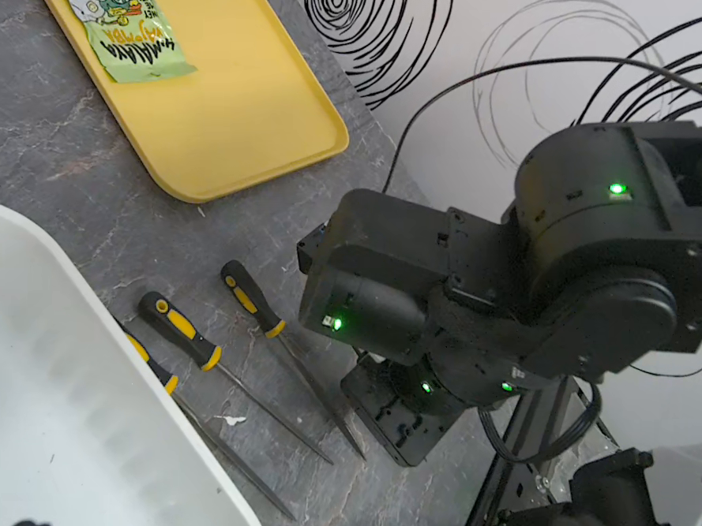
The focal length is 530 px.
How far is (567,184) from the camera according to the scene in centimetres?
21.1

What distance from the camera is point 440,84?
0.69 meters

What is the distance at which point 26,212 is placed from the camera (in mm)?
302

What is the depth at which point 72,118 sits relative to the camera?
0.35 meters

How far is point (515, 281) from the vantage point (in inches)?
9.54

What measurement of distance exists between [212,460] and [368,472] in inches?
7.35

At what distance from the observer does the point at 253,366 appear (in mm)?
376

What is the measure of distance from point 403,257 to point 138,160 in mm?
245

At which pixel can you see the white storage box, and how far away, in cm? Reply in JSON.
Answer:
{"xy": [122, 418], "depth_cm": 26.3}

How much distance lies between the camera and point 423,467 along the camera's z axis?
0.46 m

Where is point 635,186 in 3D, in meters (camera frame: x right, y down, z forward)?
(0.102, -0.027, 0.204)

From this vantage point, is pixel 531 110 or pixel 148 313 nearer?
pixel 148 313

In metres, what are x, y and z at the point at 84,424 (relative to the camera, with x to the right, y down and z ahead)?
(-0.141, 0.079, 0.268)

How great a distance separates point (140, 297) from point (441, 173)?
0.49 m

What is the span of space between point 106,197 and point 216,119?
0.460 feet

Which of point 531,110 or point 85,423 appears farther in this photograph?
point 531,110

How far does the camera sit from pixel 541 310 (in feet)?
0.70

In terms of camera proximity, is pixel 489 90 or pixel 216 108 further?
pixel 489 90
